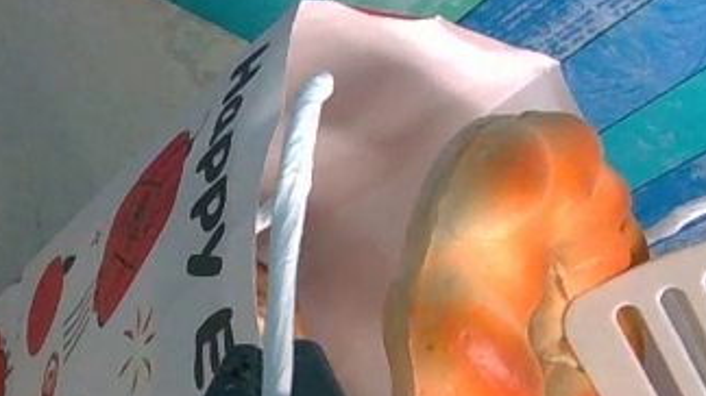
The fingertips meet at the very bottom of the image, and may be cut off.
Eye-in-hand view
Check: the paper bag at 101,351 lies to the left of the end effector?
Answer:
Yep.
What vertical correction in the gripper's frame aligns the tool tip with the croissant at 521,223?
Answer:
Down: 3.3 cm.
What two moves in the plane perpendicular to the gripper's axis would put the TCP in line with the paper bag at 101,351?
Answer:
Left: 4.8 cm, down: 10.2 cm.
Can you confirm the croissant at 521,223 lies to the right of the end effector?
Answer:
Yep.
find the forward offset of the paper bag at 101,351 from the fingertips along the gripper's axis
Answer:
~11.0 cm.
